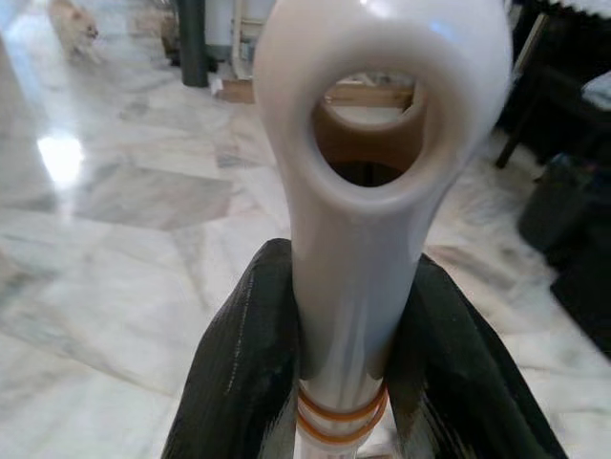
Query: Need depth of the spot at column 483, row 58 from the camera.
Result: Its depth is about 0.061 m.
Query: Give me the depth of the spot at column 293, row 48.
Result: The camera is 0.062 m from the spot at column 293, row 48.
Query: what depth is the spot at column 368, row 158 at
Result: Close to 0.065 m.
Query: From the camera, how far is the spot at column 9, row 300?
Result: About 0.877 m.
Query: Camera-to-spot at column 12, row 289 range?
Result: Maybe 0.897 m.
